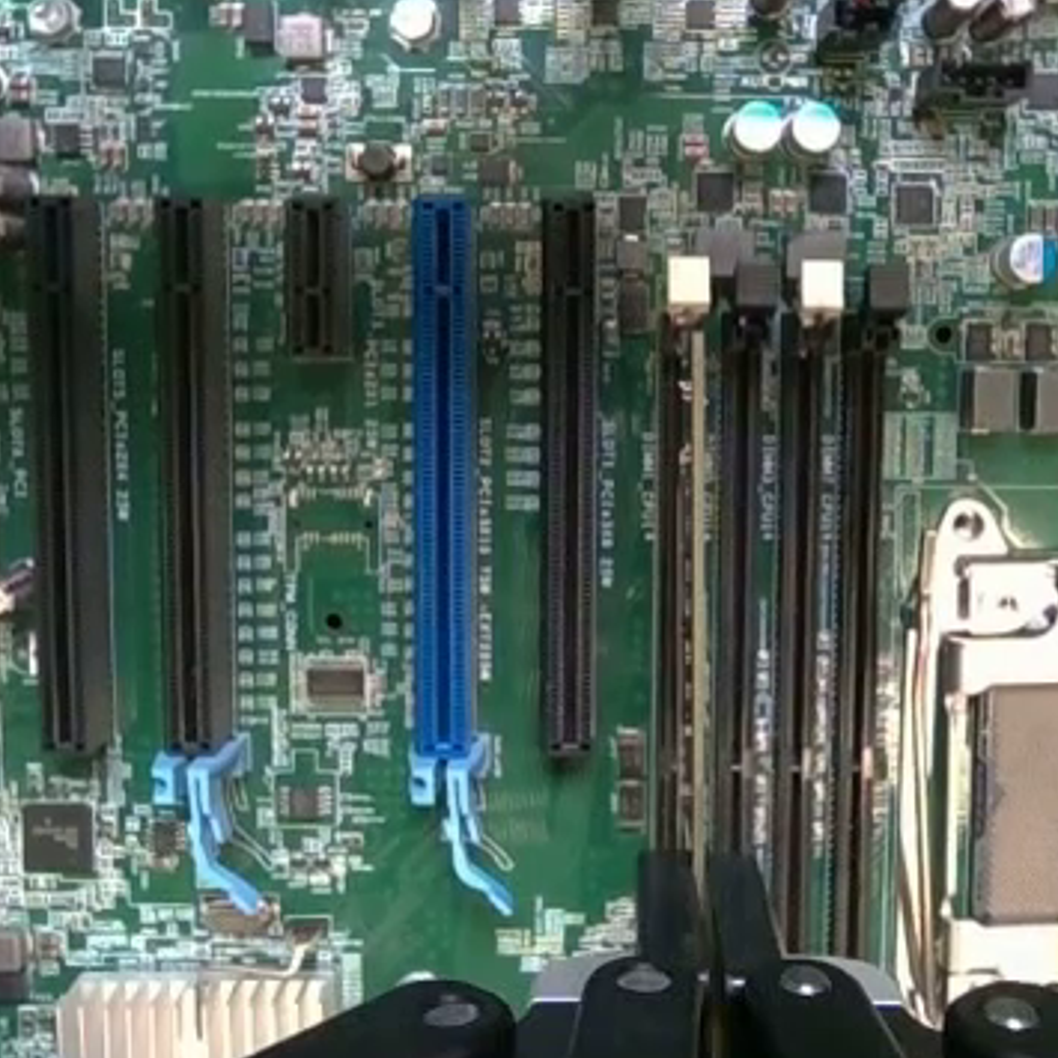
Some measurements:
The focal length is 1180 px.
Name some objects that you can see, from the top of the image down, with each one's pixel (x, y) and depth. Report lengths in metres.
1. black expansion slot: [192, 245]; 0.192 m
2. black expansion slot: [570, 311]; 0.195 m
3. black expansion slot: [73, 600]; 0.193 m
4. blue expansion slot: [448, 755]; 0.193 m

